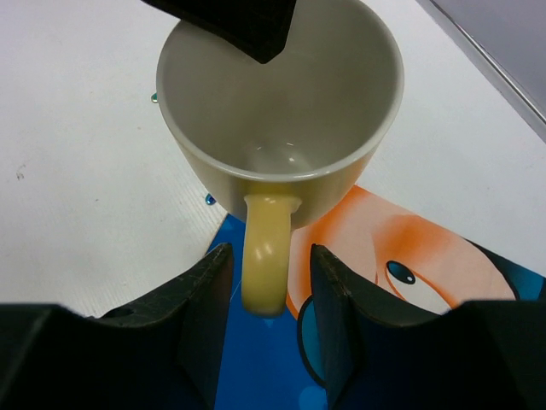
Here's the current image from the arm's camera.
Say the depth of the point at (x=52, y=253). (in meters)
0.324
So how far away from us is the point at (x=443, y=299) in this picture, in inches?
13.4
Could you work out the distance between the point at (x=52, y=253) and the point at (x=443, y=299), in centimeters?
39.3
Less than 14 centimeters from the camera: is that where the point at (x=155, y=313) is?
yep
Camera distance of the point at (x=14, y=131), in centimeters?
36.2
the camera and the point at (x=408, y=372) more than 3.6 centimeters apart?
yep
